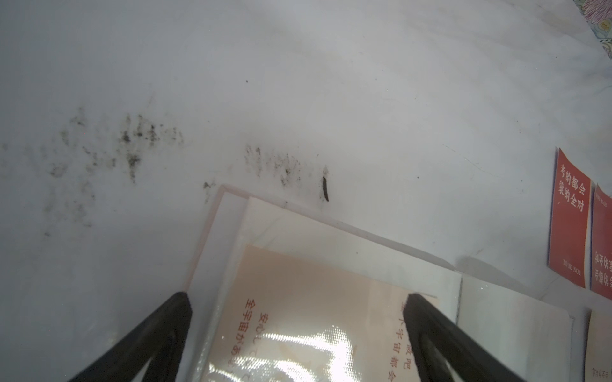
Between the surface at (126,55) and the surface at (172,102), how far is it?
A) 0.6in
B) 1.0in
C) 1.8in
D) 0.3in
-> B)
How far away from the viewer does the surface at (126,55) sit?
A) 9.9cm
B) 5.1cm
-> A)
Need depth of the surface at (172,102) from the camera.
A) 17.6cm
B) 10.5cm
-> B)
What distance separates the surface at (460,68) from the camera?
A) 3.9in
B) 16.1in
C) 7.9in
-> C)
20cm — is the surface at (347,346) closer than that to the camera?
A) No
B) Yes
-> B)
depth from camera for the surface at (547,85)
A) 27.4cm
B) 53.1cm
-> A)
